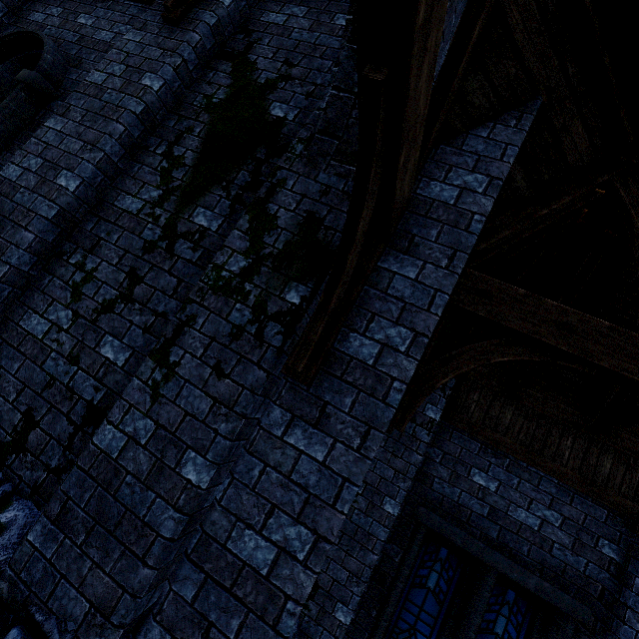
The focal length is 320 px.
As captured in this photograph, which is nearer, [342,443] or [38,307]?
[342,443]

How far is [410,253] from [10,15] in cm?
744

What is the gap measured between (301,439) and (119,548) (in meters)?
1.42

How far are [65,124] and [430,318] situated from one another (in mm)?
4478

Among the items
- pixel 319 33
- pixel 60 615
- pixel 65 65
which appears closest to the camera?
pixel 60 615

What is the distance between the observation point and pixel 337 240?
2.66m

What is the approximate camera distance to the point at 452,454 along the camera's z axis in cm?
496

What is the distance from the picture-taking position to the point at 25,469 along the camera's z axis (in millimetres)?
2723

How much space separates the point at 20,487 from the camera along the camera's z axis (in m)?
2.68

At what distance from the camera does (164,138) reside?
3736 mm

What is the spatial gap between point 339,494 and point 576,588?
4667mm

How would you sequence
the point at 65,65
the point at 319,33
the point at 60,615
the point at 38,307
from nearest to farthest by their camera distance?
1. the point at 60,615
2. the point at 38,307
3. the point at 319,33
4. the point at 65,65

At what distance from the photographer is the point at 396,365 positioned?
7.47 feet

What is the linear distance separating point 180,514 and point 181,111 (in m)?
4.24

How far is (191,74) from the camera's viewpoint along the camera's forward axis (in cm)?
393

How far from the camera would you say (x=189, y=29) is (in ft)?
12.6

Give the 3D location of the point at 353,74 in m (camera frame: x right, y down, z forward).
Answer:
(0.30, -2.14, 2.79)

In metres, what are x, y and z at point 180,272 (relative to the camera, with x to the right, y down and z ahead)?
(-1.36, -0.46, 3.13)

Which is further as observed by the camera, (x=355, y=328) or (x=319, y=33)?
(x=319, y=33)

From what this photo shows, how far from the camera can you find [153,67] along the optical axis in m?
3.71

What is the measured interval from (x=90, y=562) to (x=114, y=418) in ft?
3.04

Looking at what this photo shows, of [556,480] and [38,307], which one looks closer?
[38,307]

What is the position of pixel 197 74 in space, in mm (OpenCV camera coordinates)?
(-1529, -3064, 3994)
